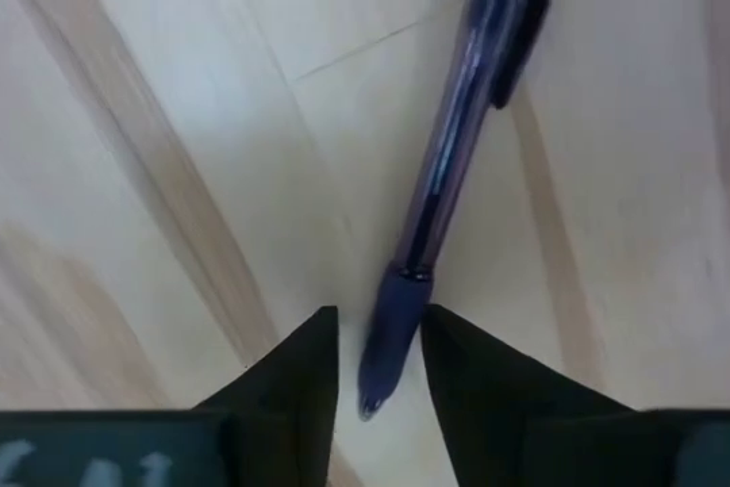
**how much left or right till im lined up with the purple pen @ <500, 25>**
1.9 cm to the right

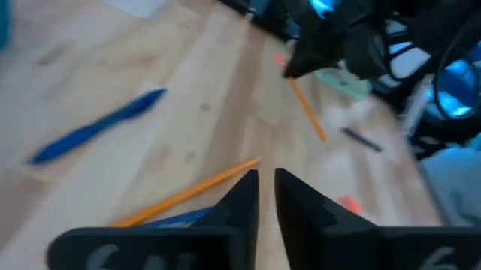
**how much left or right till im lined up with the long orange pencil @ <132, 220>**
9.0 cm to the left

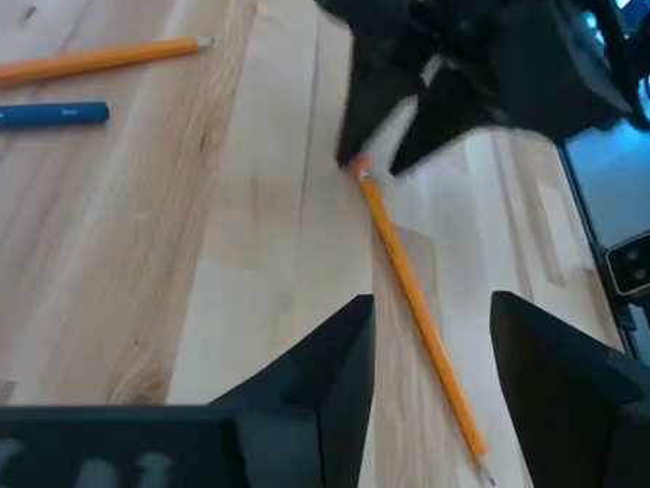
**how much left or right till im lined up with the blue pen @ <22, 116>**
15.1 cm to the left

